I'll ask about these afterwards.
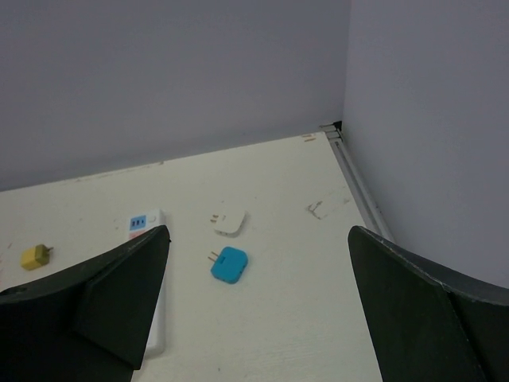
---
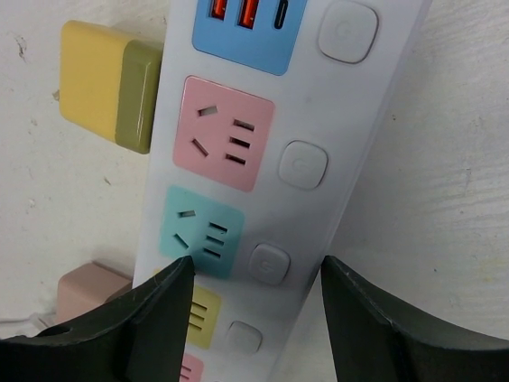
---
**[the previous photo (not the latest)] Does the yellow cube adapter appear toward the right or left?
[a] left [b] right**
[a]

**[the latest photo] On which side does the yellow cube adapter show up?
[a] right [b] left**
[b]

